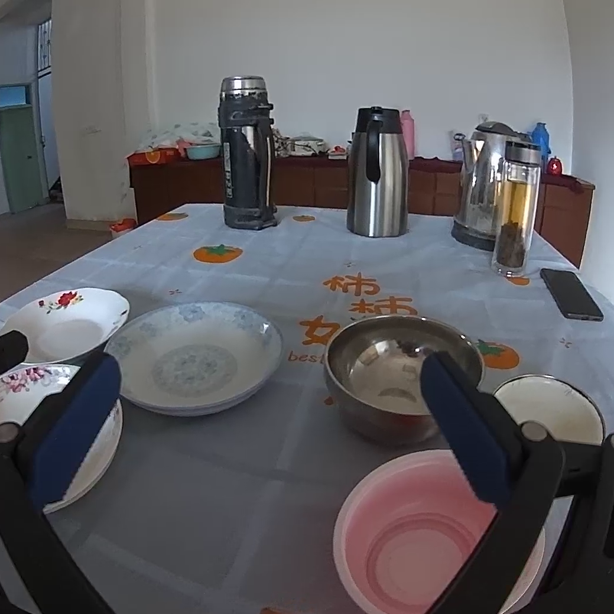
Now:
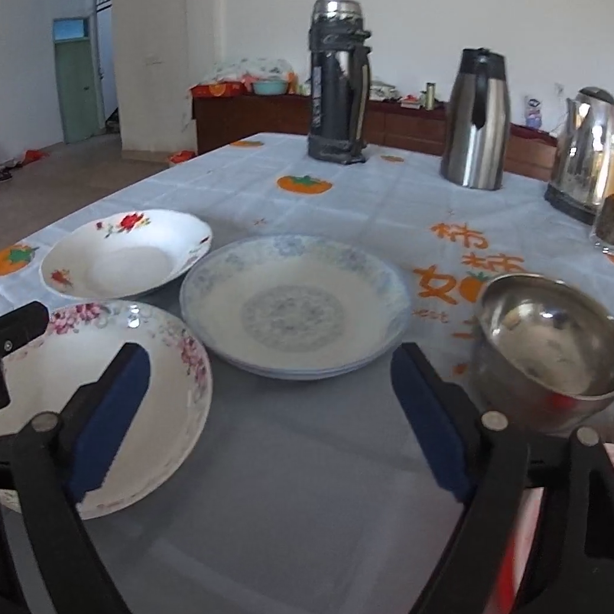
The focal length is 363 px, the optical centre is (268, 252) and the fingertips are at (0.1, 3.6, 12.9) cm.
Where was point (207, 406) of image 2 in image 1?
[117, 439]
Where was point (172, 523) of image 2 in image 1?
[100, 523]
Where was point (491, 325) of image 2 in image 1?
[347, 364]
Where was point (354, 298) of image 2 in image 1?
[243, 351]
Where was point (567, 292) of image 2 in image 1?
[426, 325]
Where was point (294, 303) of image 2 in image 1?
[195, 359]
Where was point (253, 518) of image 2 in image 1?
[157, 517]
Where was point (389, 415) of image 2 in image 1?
[265, 439]
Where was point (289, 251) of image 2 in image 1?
[192, 317]
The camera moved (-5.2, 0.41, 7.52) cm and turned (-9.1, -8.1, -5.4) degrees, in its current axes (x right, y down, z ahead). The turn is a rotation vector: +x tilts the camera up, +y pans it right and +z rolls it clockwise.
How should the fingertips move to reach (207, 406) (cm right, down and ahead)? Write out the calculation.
In image 1: (117, 439)
Lens distortion: too large to triangulate
Depth by eye: about 17.5 cm
Right of the camera: about -3.2 cm
Down from the camera: about 8.0 cm
Offset = (right, down, depth) - fingertips = (-3.2, 8.0, 17.5) - (0.1, 3.6, 12.9) = (-3.3, 4.4, 4.6) cm
Would closing now pinch that exact spot? no
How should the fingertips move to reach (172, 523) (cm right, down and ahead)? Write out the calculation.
In image 1: (100, 523)
Lens distortion: too large to triangulate
Depth by eye: about 14.0 cm
Right of the camera: about -4.8 cm
Down from the camera: about 13.7 cm
Offset = (right, down, depth) - fingertips = (-4.8, 13.7, 14.0) - (0.1, 3.6, 12.9) = (-4.9, 10.1, 1.1) cm
Would closing now pinch that exact spot? no
